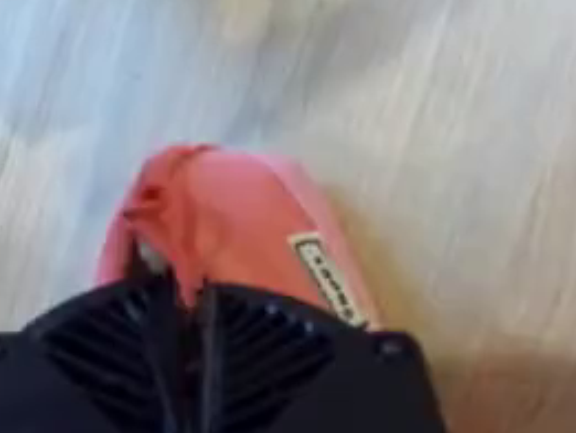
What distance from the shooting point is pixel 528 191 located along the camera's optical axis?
0.289 m

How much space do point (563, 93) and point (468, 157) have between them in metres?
0.037

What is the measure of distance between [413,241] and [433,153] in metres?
0.032

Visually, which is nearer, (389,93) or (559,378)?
(559,378)

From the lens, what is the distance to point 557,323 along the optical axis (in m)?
0.283

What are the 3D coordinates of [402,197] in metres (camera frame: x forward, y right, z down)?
(0.297, 0.040, -0.007)

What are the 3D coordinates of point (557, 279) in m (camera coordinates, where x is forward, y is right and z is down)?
(0.285, 0.089, 0.021)

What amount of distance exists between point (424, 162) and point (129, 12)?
0.437ft

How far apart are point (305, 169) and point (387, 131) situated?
0.032 meters

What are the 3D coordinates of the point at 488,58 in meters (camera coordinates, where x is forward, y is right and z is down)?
(0.297, 0.069, -0.055)

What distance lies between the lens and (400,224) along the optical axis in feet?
0.973

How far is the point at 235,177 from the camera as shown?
249 millimetres

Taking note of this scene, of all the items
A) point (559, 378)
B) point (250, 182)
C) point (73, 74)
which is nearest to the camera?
point (250, 182)

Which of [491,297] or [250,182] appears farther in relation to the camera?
[491,297]

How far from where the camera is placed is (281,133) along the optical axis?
0.308 m

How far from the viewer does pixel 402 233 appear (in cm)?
29.6

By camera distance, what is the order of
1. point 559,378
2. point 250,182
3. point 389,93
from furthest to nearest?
point 389,93
point 559,378
point 250,182

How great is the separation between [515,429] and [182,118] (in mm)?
165

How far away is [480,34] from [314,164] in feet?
0.240

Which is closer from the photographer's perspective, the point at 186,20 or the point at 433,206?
the point at 433,206

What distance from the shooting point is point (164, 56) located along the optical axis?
321mm

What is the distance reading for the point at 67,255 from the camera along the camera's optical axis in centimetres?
32.0

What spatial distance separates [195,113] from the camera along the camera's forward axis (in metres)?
0.316
